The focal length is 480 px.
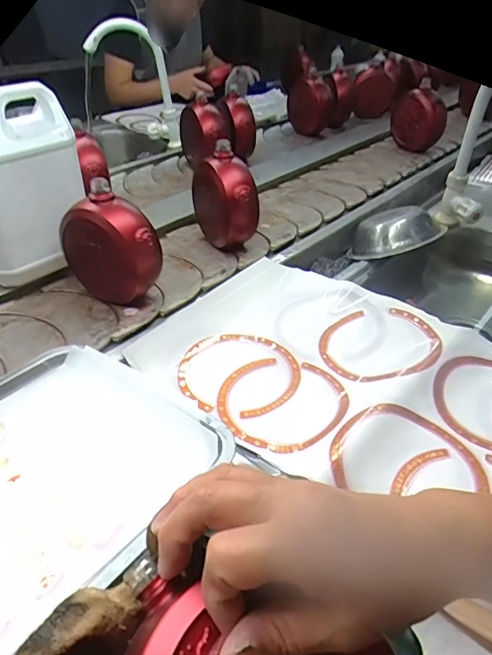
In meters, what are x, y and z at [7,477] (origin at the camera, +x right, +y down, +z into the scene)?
(-0.199, 0.125, 0.399)

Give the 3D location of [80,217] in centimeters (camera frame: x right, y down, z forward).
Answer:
(-20.7, -13.7, 59.6)

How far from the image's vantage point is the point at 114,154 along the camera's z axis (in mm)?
1487

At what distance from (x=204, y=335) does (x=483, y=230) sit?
61.2 centimetres

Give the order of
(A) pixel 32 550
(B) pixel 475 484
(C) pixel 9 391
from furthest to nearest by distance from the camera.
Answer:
(C) pixel 9 391 > (B) pixel 475 484 > (A) pixel 32 550

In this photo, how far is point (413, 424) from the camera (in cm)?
47.7

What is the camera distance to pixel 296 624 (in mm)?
204

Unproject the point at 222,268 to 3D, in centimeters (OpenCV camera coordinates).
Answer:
(-3.7, -9.1, 73.3)

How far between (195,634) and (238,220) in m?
0.609

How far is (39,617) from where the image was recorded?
0.300 metres

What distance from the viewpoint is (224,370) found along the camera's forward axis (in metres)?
0.560

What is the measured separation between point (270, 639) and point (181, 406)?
0.257m

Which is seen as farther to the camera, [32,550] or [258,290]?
[258,290]

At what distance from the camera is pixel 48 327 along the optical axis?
61.3 centimetres

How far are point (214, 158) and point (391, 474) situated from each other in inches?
20.89

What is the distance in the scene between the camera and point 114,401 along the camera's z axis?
1.491 feet

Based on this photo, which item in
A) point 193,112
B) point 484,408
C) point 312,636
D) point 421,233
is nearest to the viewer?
point 312,636

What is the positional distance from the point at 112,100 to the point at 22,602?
6.248 ft

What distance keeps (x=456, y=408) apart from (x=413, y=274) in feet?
1.231

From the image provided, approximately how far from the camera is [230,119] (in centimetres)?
110.4

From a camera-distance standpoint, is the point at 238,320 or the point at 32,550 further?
the point at 238,320

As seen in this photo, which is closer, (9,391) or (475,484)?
(475,484)

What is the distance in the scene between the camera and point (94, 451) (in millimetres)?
414
